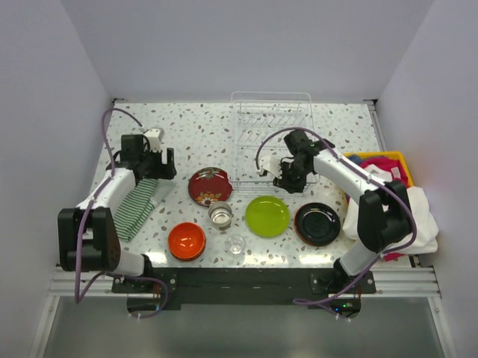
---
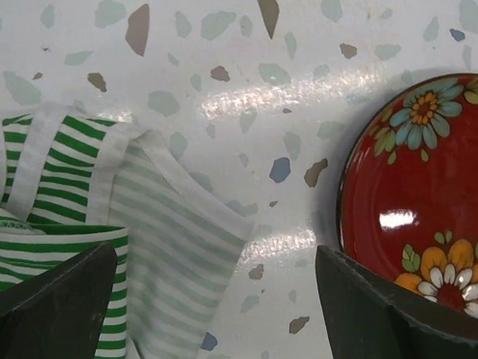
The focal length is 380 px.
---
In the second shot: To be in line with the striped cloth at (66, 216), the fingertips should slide 8.4 cm to the left.
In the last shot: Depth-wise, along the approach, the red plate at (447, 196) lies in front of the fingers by 7.3 cm.
